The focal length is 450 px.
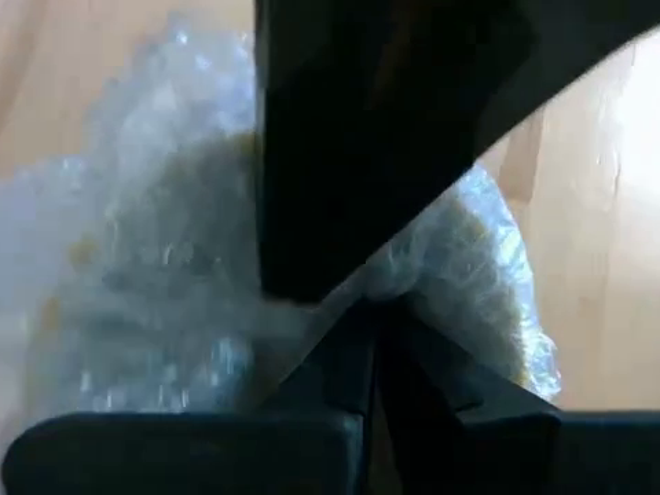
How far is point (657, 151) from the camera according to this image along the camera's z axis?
19.9 centimetres

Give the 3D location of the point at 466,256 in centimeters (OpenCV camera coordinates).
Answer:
(3.1, 0.2, 9.9)

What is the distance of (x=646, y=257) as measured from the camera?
0.645 feet

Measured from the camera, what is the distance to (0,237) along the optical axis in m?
0.151

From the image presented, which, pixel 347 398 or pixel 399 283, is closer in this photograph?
pixel 347 398

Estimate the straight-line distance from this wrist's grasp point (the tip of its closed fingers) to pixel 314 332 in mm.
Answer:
18

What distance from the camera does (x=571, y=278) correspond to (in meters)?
0.189

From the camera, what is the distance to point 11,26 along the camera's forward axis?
14.8 cm

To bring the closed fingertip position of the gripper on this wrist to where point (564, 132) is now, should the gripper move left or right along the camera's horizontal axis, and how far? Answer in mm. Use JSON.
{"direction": "right", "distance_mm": 88}

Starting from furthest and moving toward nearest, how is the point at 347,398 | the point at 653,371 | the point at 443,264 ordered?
1. the point at 653,371
2. the point at 443,264
3. the point at 347,398

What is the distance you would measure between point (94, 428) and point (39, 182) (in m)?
0.146

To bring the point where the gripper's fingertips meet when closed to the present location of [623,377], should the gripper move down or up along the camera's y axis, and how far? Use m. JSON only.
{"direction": "down", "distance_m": 0.039}

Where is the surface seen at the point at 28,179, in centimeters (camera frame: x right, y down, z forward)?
(-10.0, -2.3, 15.0)

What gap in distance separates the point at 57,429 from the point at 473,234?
0.280ft

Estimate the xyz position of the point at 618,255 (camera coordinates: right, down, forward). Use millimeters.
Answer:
(129, 3, 193)

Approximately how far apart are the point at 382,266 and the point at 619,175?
0.156 m

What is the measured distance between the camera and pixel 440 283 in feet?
0.323

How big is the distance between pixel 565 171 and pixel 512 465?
0.179m

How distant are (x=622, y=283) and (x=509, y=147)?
8.1 cm

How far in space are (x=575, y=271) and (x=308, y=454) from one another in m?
0.188

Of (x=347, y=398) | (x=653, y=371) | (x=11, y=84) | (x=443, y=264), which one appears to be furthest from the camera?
(x=653, y=371)

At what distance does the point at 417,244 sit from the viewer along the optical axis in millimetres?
99

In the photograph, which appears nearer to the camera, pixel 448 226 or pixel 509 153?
pixel 448 226

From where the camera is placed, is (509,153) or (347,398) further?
(509,153)

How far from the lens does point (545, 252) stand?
0.186 m

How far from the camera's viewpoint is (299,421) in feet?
0.116

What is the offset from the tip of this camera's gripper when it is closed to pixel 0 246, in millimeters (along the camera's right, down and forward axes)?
(-124, -19, 42)
